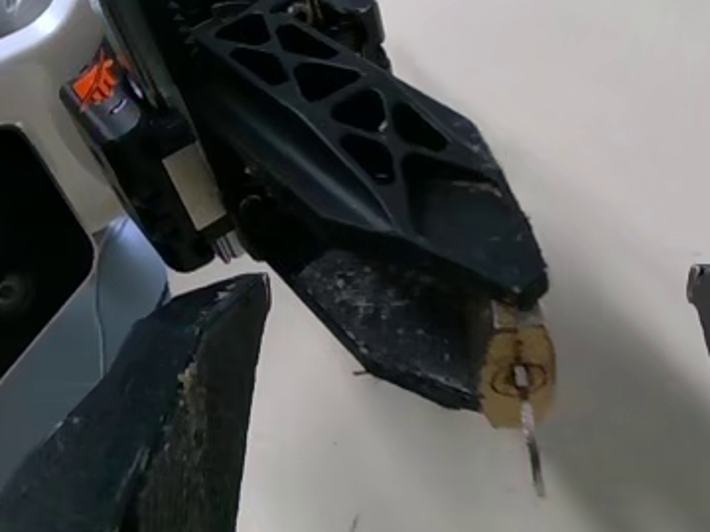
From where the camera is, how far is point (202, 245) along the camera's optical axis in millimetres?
156

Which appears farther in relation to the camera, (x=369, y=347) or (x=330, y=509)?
(x=330, y=509)

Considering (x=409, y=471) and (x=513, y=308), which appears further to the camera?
(x=409, y=471)

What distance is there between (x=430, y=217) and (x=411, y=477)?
12.2cm

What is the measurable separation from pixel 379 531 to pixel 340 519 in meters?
0.013

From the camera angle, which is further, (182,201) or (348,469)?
(348,469)

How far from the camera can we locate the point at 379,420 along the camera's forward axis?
0.737ft

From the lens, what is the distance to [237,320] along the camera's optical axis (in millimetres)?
90

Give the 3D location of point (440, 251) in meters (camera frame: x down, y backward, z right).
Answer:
(-0.002, -0.098, 0.011)

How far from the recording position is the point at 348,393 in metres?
0.237

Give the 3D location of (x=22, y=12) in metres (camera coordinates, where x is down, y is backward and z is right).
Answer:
(-0.062, -0.190, -0.080)

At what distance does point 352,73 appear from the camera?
0.119 meters

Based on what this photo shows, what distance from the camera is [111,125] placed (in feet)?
0.449

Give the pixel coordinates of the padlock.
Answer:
(515, 363)

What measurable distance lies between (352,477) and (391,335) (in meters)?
0.106

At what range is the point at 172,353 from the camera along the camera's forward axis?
0.076 metres

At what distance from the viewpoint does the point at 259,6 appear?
13.8cm
